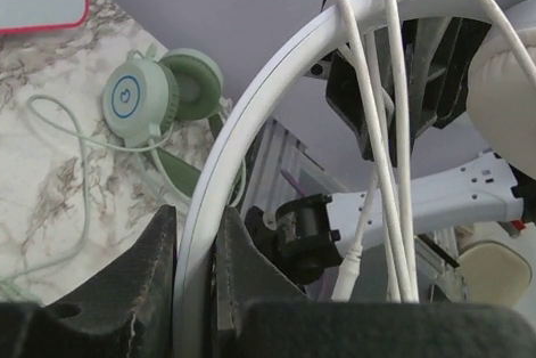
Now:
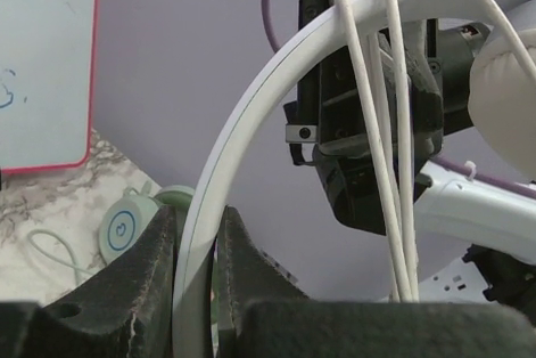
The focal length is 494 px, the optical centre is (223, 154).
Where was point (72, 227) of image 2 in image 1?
[74, 92]
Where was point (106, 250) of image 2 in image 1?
[110, 116]
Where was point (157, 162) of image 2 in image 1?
[164, 24]
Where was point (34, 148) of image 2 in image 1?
[27, 6]
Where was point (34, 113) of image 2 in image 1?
out of view
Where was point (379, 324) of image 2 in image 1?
on the gripper
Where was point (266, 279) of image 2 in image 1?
on the gripper
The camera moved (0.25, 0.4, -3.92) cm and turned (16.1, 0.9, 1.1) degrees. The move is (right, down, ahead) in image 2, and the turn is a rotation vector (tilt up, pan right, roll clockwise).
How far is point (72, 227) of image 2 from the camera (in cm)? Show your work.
Match in image 1: (74, 92)
Lens distortion: small
With the camera's turn undone = (74, 92) rotated by (-16.1, -0.9, -1.1) degrees = (65, 235)
Disparity in y = 235 − 227 = 8 px, too small to triangulate
Depth ≈ 65.0 cm
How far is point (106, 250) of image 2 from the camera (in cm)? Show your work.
Match in image 1: (110, 116)
Lens distortion: small
With the camera's turn undone = (110, 116) rotated by (-16.1, -0.9, -1.1) degrees = (100, 259)
Disparity in y = 259 − 250 = 9 px, too small to triangulate
Depth ≈ 63.7 cm
